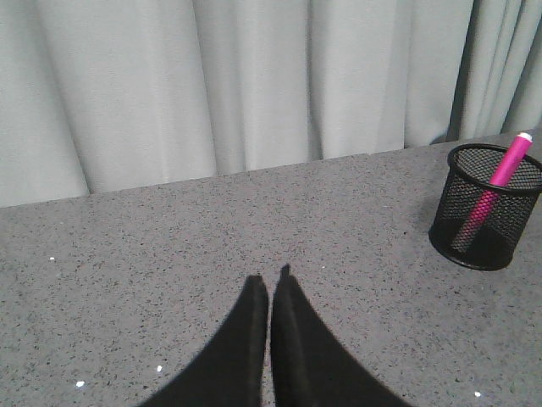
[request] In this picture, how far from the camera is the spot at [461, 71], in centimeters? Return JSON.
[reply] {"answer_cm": 63.6}
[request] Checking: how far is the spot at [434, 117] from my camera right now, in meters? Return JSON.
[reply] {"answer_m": 0.656}
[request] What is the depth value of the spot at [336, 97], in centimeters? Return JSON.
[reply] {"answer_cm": 55.6}
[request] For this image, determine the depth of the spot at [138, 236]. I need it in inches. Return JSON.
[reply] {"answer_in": 17.6}
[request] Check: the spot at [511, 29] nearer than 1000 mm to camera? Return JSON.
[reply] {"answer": true}
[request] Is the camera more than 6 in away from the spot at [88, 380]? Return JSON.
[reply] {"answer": true}
